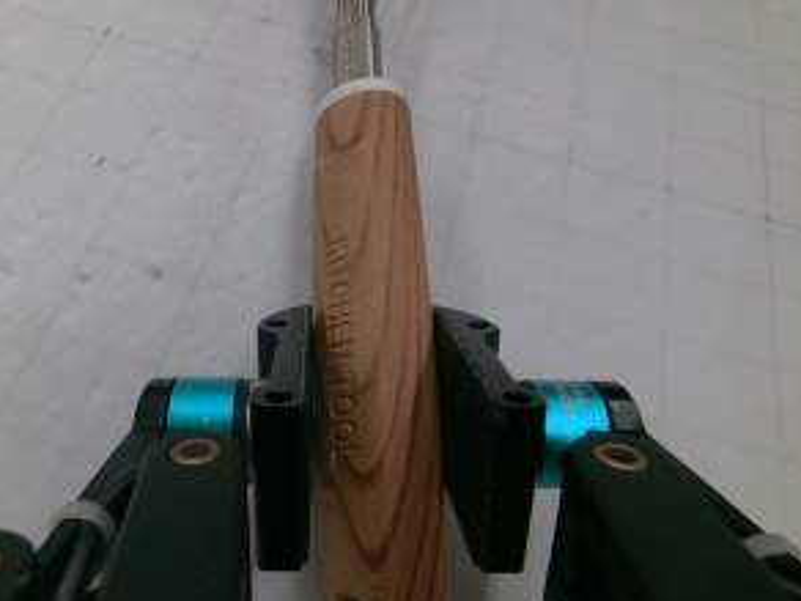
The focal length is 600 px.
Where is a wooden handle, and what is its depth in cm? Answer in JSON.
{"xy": [382, 495], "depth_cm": 7.5}
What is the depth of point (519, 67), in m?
0.156
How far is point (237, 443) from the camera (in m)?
0.067
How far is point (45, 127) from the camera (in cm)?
13.6
